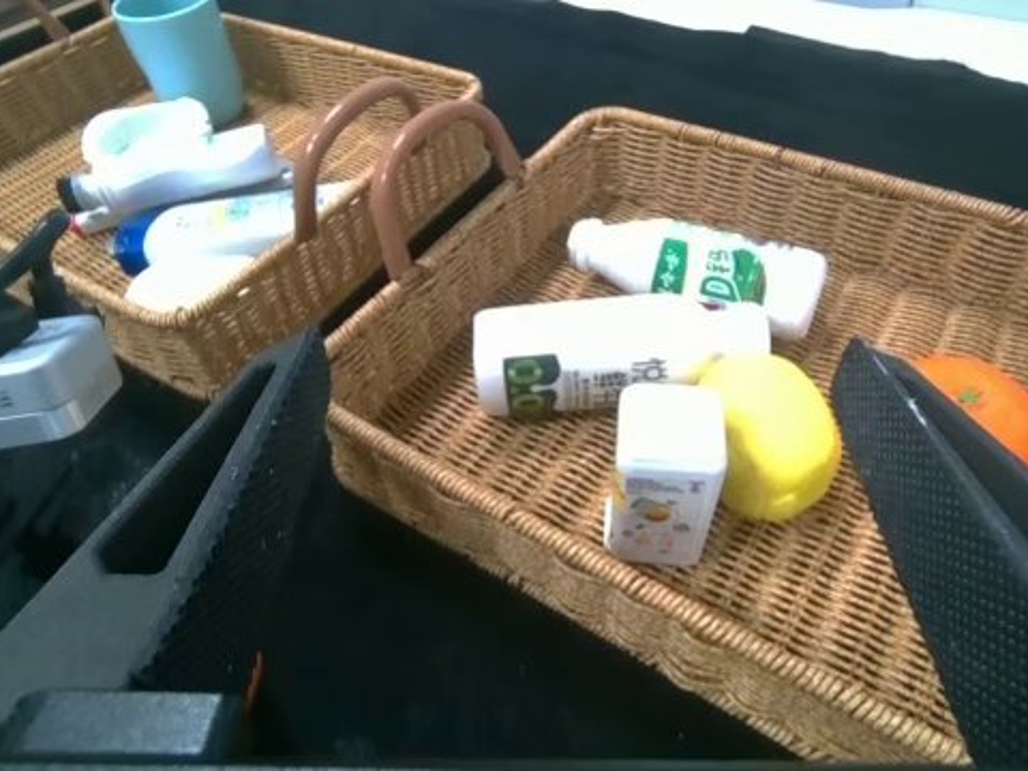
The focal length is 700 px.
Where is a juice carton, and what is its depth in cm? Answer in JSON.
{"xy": [664, 472], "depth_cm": 26.6}
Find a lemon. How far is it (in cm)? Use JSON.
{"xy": [772, 435], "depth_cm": 29.7}
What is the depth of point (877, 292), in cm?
43.3
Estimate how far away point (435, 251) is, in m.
0.380
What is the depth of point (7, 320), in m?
0.211
